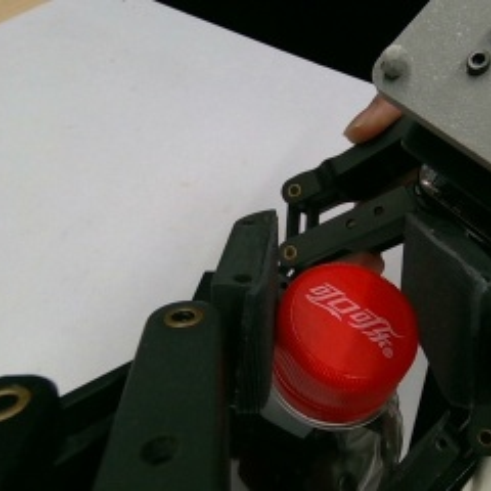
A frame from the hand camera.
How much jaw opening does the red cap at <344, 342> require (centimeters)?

About 2.6 cm.

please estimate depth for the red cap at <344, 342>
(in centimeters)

About 8.2 cm.

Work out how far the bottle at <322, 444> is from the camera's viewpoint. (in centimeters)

About 12.2 cm.

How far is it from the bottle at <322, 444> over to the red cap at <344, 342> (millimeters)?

About 55 mm.

